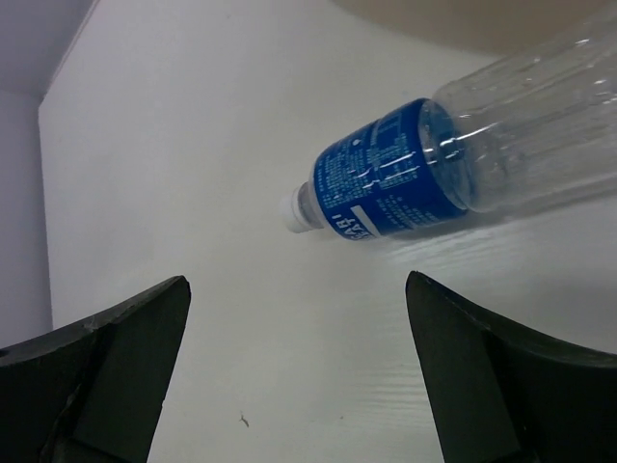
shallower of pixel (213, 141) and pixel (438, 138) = pixel (438, 138)
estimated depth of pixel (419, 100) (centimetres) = 18
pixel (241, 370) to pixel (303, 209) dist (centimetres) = 18
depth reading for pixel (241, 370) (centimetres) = 34
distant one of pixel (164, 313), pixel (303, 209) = pixel (303, 209)
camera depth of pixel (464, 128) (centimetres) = 19
